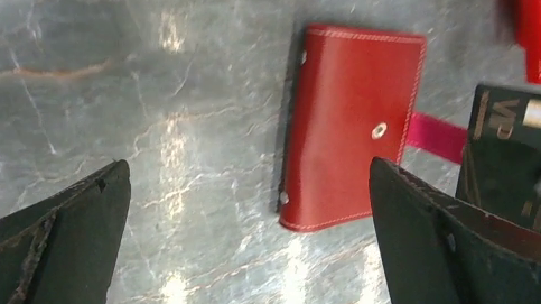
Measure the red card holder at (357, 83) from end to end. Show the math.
True span ≈ 10.2 cm
Edges: (334, 224), (367, 31)
Apparent span = √((367 - 334)² + (224 - 31)²) = 196 px
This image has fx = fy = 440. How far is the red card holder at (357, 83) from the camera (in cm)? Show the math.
Distance = focal length · true span / apparent span = 440 · 10.2 / 196 = 22.9 cm
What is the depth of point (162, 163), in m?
0.20
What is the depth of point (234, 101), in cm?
20.7
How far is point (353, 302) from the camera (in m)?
0.29
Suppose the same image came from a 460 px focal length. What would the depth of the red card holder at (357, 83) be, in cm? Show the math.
Distance = focal length · true span / apparent span = 460 · 10.2 / 196 = 23.9 cm
